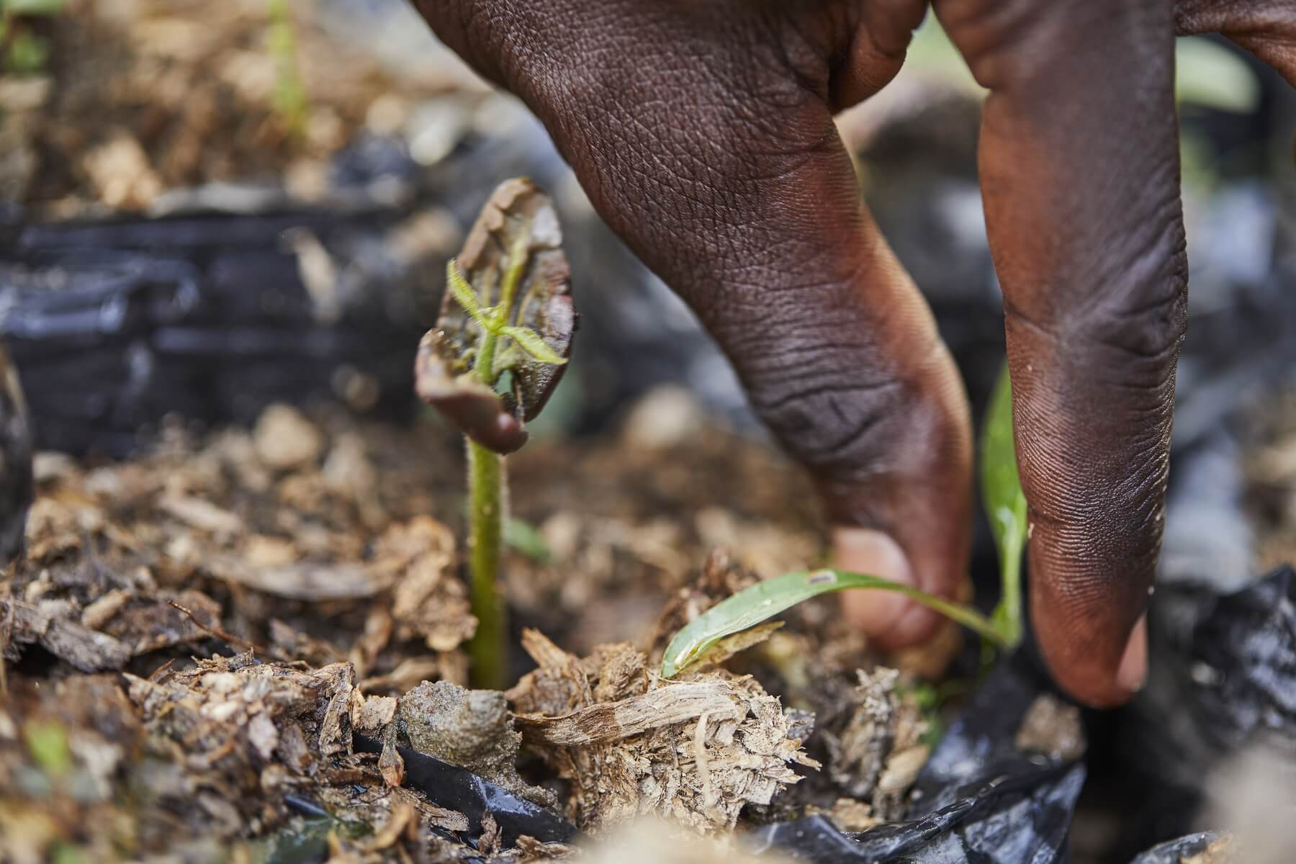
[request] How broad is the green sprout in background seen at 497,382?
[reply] 1.5 cm
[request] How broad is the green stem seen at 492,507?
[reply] 0.4 cm
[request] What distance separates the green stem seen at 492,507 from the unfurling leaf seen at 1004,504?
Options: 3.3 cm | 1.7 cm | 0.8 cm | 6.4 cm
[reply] 6.4 cm
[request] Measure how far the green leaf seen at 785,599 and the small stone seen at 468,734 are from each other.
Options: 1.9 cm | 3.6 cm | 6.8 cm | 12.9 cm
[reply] 3.6 cm
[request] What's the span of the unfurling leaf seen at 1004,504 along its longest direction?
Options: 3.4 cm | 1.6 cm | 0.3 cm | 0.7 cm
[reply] 3.4 cm
